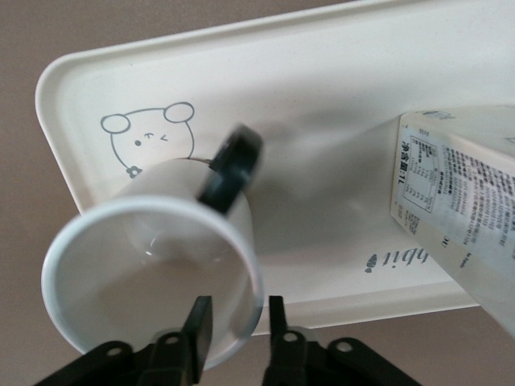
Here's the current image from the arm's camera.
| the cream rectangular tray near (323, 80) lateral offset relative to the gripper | Right: 4.8 cm. |
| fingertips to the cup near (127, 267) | 7.8 cm. |
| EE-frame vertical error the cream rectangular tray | Up: 13.0 cm. |
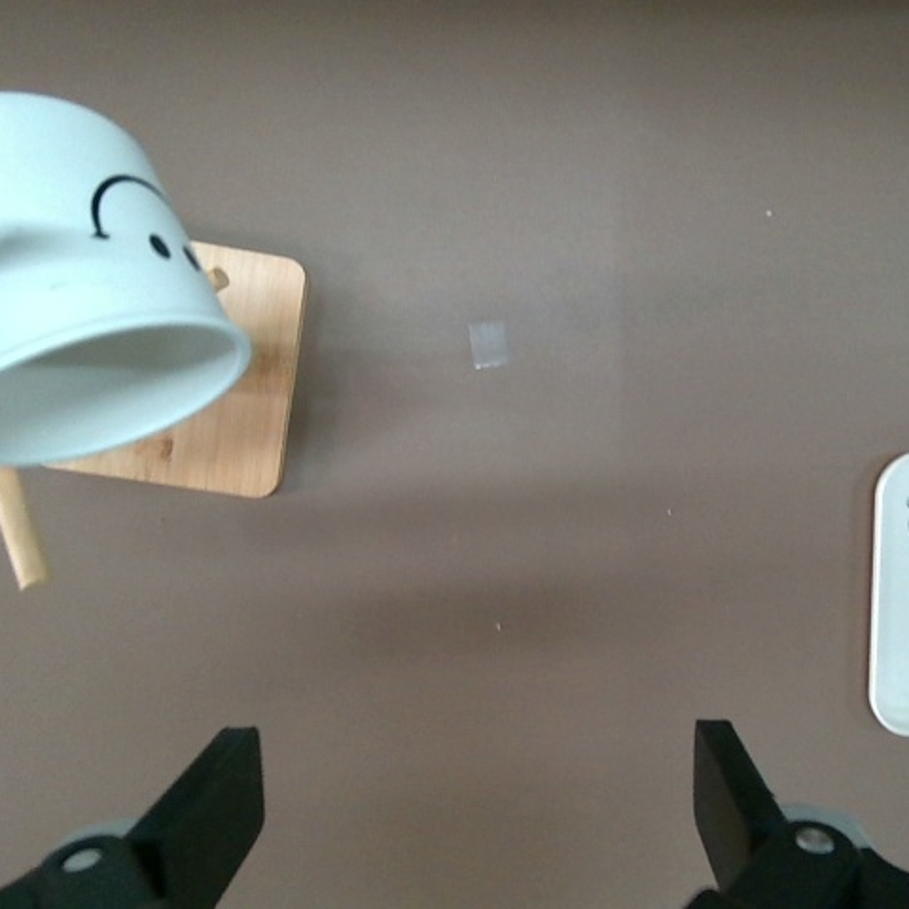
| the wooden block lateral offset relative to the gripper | Left: 19.2 cm. |
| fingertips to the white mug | 16.5 cm. |
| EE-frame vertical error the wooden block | Up: 4.2 cm. |
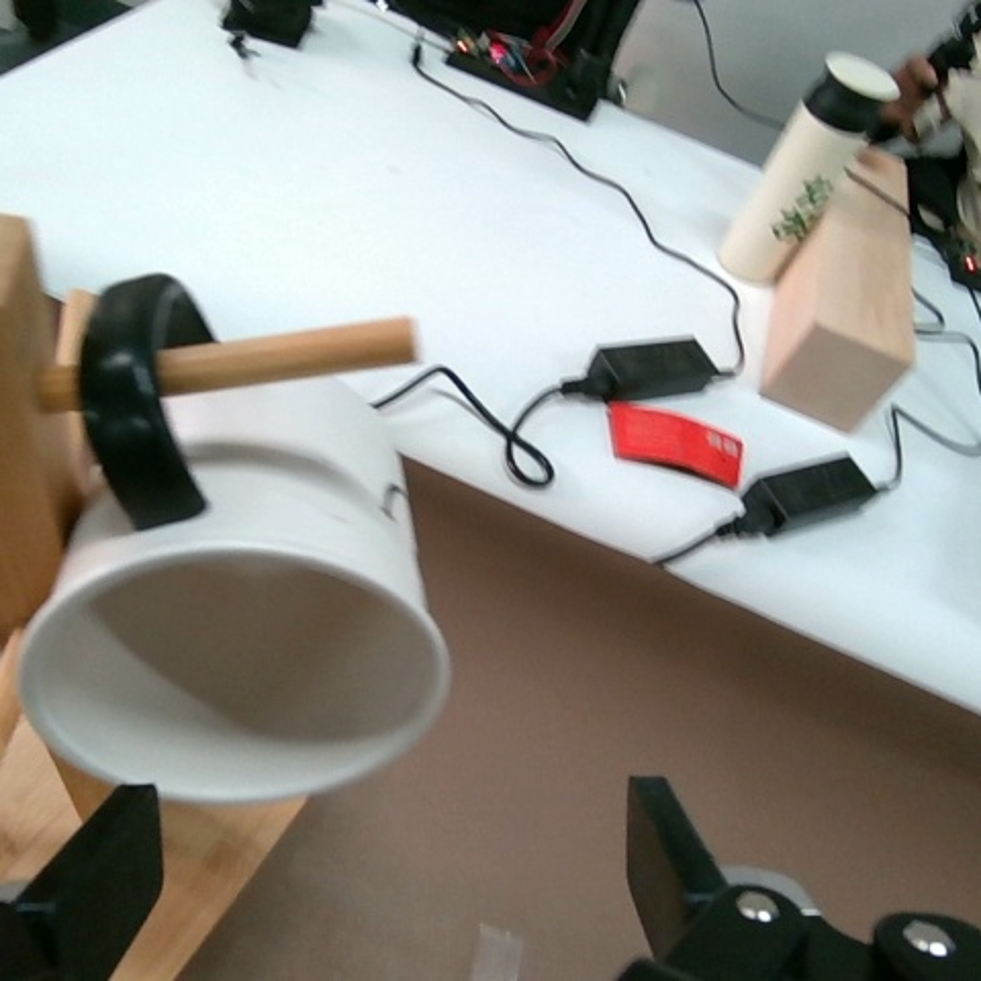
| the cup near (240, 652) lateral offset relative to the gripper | Left: 4.7 cm. |
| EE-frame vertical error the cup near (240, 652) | Up: 1.5 cm. |
